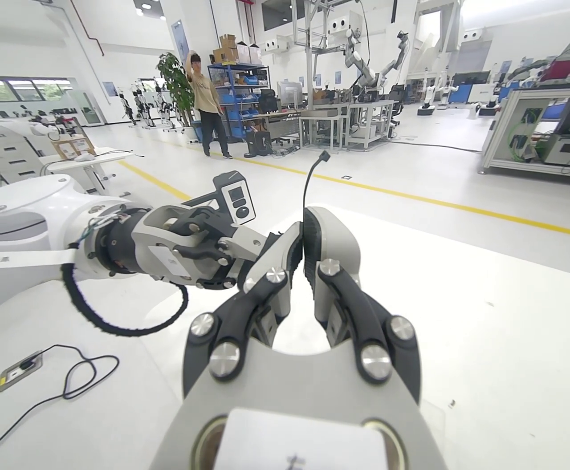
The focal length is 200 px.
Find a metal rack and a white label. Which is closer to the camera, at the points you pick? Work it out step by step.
Metal rack: at (234, 126), depth ≈ 483.3 cm
White label: at (258, 439), depth ≈ 4.3 cm
Compare the depths: 4.3 < 483.3
Closer: white label
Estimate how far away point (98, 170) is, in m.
1.930
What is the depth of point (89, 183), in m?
2.191
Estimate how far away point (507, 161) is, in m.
2.385
